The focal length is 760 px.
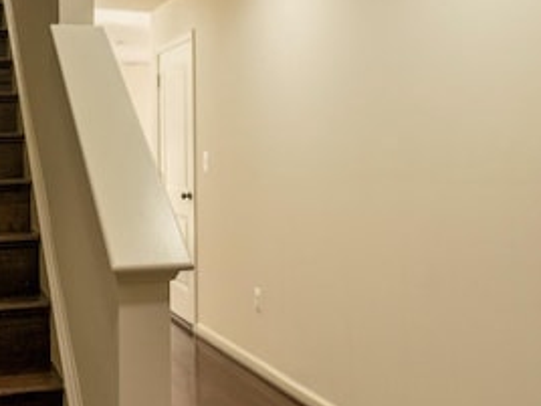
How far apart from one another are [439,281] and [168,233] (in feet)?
4.82

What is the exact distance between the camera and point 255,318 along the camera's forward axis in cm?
440

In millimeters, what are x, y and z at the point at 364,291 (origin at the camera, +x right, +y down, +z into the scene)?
(398, 378, 3274)

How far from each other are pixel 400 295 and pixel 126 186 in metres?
1.64

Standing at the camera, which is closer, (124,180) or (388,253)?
(124,180)

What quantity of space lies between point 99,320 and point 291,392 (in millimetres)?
2310

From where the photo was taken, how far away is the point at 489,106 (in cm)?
251

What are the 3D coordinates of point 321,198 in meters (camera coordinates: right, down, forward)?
(0.24, -0.02, 3.61)

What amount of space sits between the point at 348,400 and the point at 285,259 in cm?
87

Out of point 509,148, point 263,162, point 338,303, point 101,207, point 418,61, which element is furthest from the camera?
point 263,162

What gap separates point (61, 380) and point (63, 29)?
0.98m

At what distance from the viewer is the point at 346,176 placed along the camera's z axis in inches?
133

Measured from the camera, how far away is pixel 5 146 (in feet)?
9.57

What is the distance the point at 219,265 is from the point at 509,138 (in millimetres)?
2778

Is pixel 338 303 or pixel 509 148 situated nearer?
pixel 509 148

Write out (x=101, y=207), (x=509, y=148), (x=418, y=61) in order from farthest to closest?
(x=418, y=61) > (x=509, y=148) > (x=101, y=207)

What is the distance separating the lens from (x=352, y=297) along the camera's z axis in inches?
133

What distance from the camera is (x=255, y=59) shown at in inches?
168

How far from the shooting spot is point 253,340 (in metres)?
4.43

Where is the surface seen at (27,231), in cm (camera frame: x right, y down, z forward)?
(-86, 10, 266)

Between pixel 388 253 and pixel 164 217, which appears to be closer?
pixel 164 217

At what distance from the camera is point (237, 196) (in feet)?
15.2

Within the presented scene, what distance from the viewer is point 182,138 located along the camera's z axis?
5.51 meters
